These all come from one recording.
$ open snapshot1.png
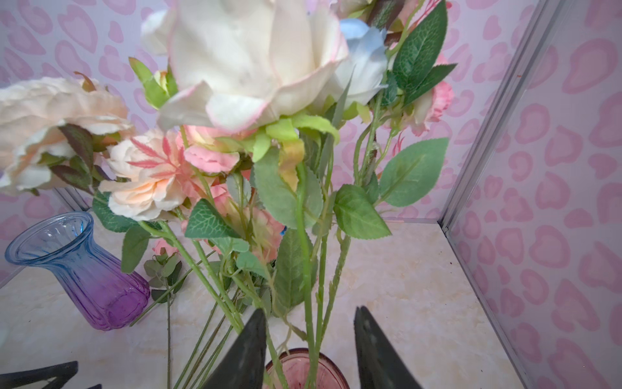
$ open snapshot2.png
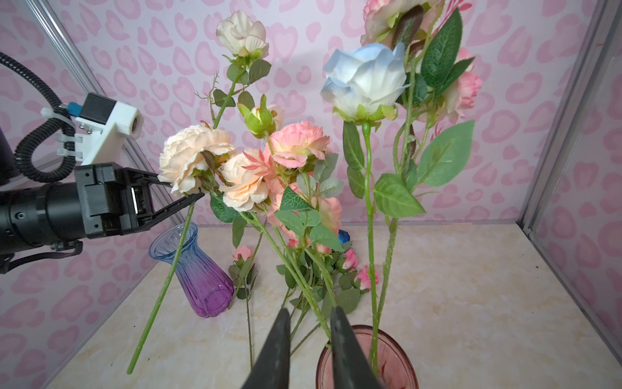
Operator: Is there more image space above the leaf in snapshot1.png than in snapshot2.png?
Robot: Yes.
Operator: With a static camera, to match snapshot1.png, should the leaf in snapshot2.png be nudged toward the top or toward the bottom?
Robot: Toward the bottom.
